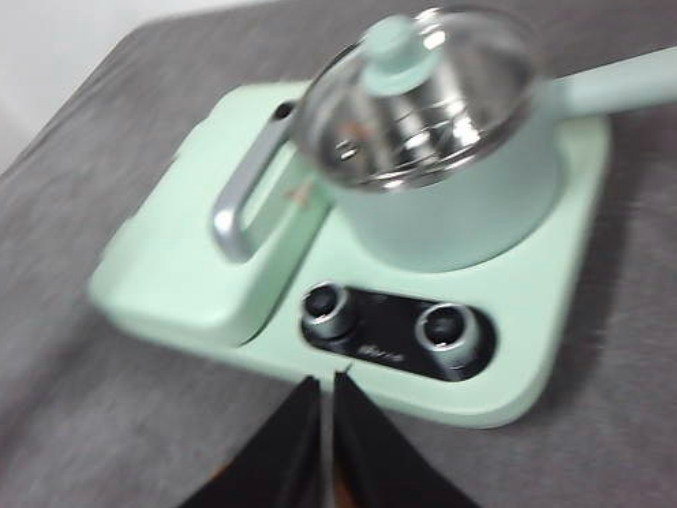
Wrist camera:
**Question:** What is the direct line distance between the steamer @ (463, 202) and the lid @ (422, 93) in inches?
**Answer:** 3.3

**Question:** Tell me how far into the scene the steamer @ (463, 202) sits, measured from the camera. Measure in inches.
**Answer:** 13.7

**Question:** depth of pixel (407, 145)
Measure in inches.
**Answer:** 14.9

**Question:** How far into the scene is the lid @ (422, 93), counting from the camera in inches?
**Answer:** 15.3

**Question:** Tell me how far into the scene pixel (586, 277) sits, measured from the camera. Measure in inches.
**Answer:** 16.4

**Question:** From the camera, how far is pixel (96, 376) in inches?
**Answer:** 21.8

**Question:** Can you see whether pixel (567, 439) or pixel (153, 142) is farther from the camera?
**Answer:** pixel (153, 142)

**Question:** Distance from pixel (96, 376) to pixel (534, 186) in inches?
**Answer:** 16.2

